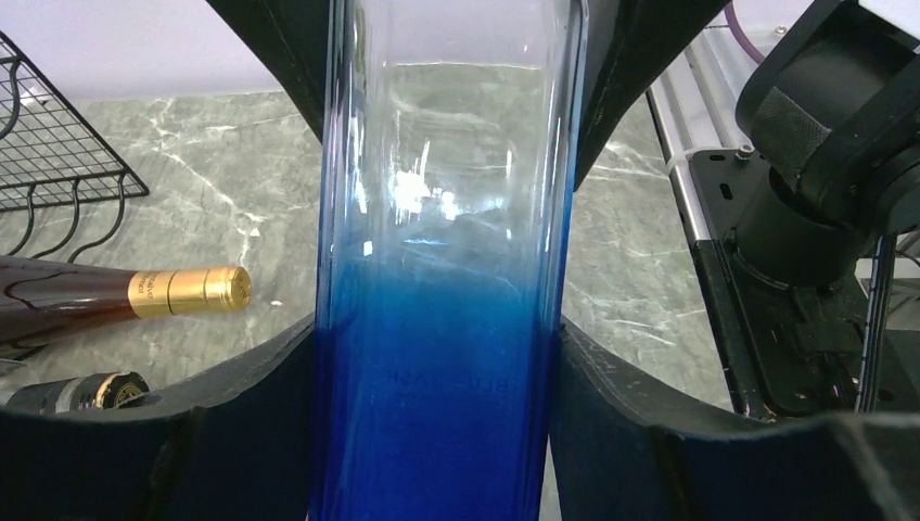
If you subtract the horizontal image position of the gold cap located at <183, 292> from that of the bottle located at <455, 87>, measured from the left edge, is the result positive?

Yes.

Suppose both were swapped for identical balls at the same spots. Which ball would appear larger, the gold cap located at <183, 292> or the bottle located at <455, 87>?

The bottle.

Which border of the frame, right or left, lies furthest from the gold cap located at <183, 292>?

Right.

If you ran a tape measure from the lens to each object, which of the gold cap located at <183, 292> or the bottle located at <455, 87> would give the smaller reading?

The bottle.

